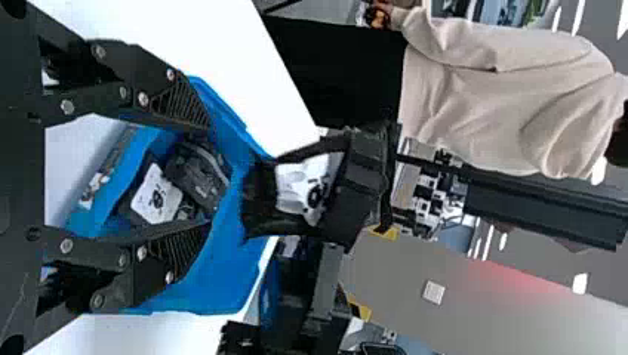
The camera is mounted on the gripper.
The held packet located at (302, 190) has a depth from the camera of 8 in.
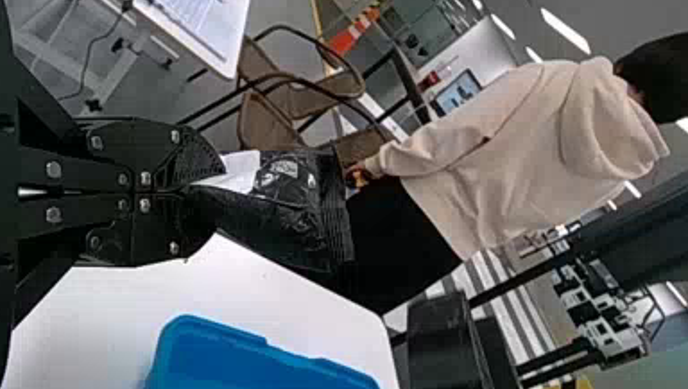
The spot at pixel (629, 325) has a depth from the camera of 268 in.
